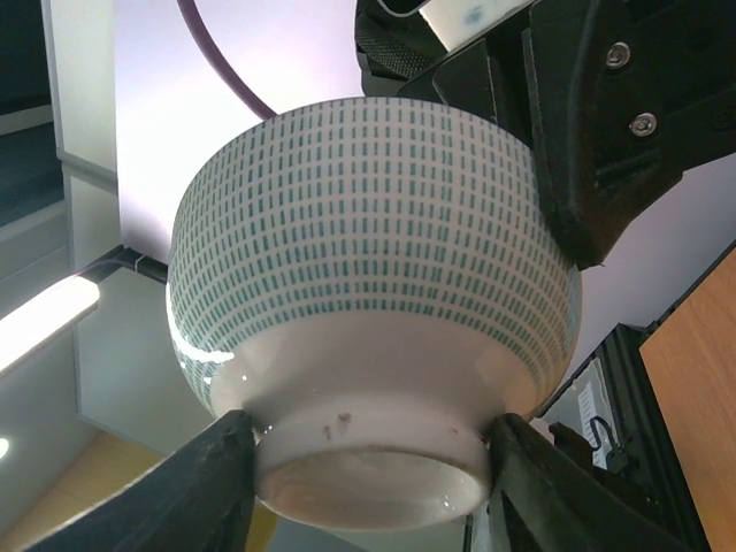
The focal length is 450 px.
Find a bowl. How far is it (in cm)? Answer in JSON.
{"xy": [374, 288], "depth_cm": 7.6}
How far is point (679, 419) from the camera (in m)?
0.52
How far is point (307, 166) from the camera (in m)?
0.08
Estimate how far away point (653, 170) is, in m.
0.11
